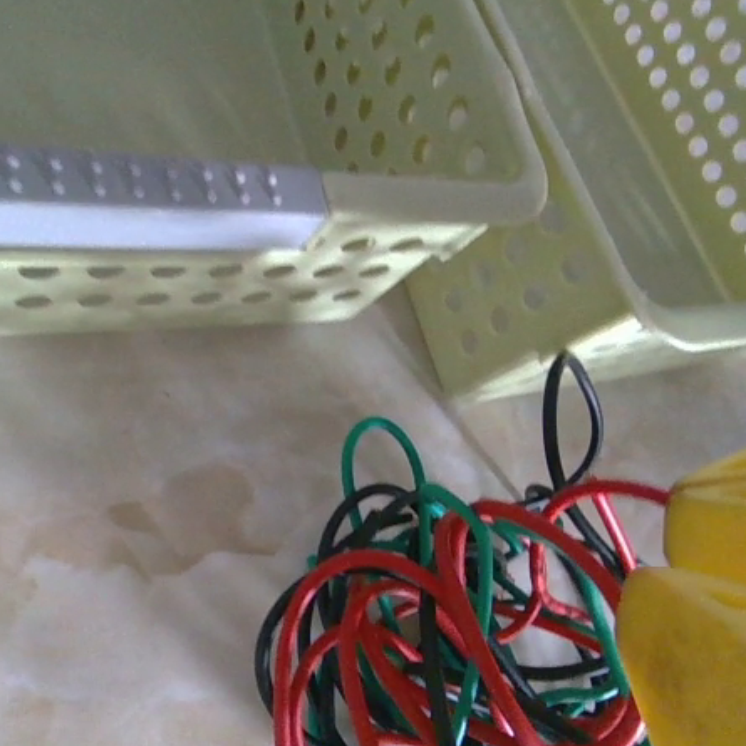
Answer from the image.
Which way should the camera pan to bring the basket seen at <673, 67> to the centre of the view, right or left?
right
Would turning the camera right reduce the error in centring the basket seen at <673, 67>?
yes
